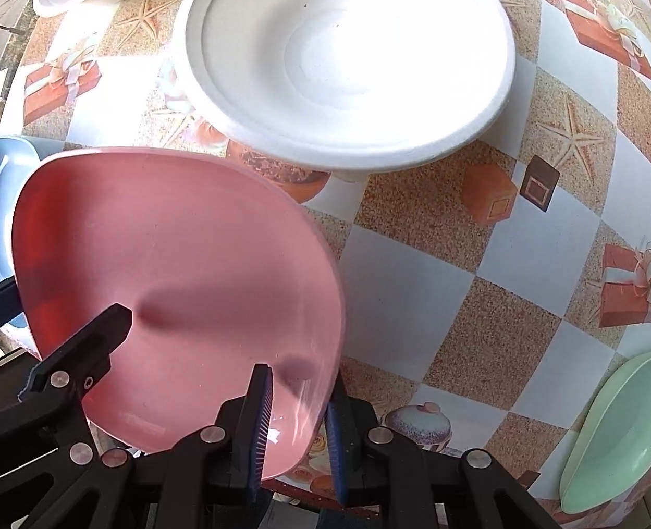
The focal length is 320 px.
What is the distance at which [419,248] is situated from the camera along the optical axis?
0.154 meters

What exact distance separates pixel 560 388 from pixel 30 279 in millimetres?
308

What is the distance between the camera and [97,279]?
0.122m

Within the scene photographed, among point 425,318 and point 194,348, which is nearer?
point 194,348

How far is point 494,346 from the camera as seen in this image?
157 millimetres

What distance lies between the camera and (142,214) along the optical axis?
109 millimetres

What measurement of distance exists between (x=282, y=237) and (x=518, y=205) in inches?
4.78

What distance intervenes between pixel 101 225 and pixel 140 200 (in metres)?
0.027

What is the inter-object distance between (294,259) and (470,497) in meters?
0.089

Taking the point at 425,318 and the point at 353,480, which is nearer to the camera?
the point at 353,480

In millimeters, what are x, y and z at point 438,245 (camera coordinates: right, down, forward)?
(56, -10, 153)

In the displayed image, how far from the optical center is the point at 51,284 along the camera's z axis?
0.115m

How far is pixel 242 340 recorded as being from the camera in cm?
12.2

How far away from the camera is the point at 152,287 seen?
12.0cm

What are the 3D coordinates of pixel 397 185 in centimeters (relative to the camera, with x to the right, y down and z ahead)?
(3.5, -3.8, 14.9)

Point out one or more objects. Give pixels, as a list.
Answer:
- green plate (630, 425)

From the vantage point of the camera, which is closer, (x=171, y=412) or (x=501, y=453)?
(x=171, y=412)

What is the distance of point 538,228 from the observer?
0.470ft
